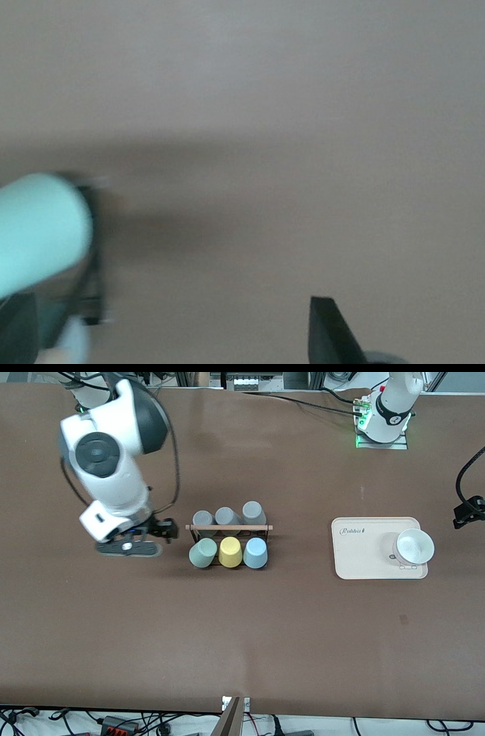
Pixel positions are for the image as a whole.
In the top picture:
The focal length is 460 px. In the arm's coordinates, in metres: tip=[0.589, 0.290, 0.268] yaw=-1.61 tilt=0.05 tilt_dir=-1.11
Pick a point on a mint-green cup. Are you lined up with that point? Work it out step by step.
Mint-green cup: at (4, 239)
Where the gripper would land: (182, 176)
Gap right in the image ≈ -0.109 m
Gap up in the image ≈ -0.011 m
Image right, in the arm's axes = (cos(yaw), sin(yaw)) = (cos(-1.61), sin(-1.61)) = (-0.039, -0.999)
Image up, in the arm's axes = (-sin(yaw), cos(yaw)) = (0.999, -0.039)
Move = gap right × image right + gap up × image up = -0.109 × (-0.039, -0.999) + (-0.011) × (0.999, -0.039) = (-0.007, 0.109) m
Goal = tip + move = (0.589, 0.290) + (-0.007, 0.109) = (0.582, 0.399) m
Length of the move = √((-0.007)² + 0.109²) = 0.109 m
Lined up (within 0.02 m)? 0.109 ≥ 0.02, so no
